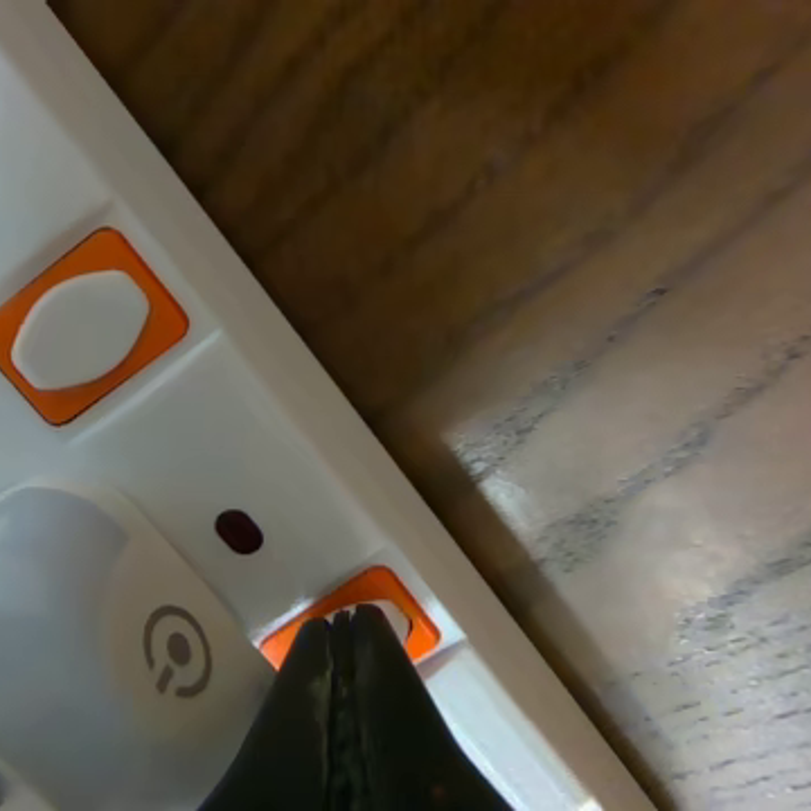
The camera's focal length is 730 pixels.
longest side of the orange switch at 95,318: 22 mm
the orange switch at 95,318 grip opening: 15 mm
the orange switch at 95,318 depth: 85 mm
